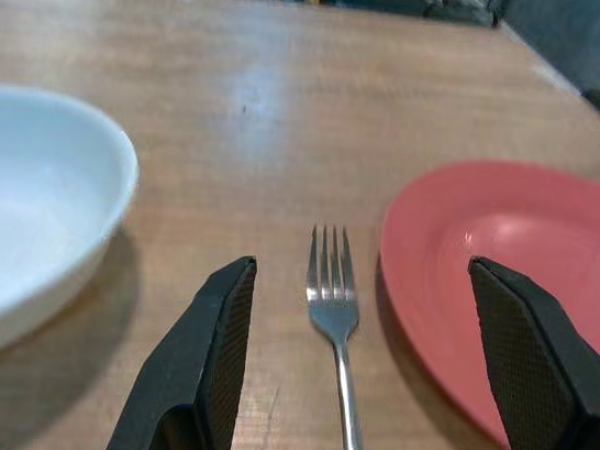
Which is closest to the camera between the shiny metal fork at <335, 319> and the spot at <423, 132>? The shiny metal fork at <335, 319>
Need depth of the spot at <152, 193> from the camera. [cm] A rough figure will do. 23 cm
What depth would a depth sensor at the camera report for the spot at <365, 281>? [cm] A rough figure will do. 20 cm
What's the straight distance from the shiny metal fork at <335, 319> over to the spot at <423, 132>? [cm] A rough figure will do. 19 cm
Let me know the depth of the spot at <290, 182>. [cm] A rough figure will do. 26 cm
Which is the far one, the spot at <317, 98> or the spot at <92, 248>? The spot at <317, 98>
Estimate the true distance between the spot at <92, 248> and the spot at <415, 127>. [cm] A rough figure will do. 25 cm
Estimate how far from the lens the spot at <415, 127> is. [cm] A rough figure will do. 33 cm
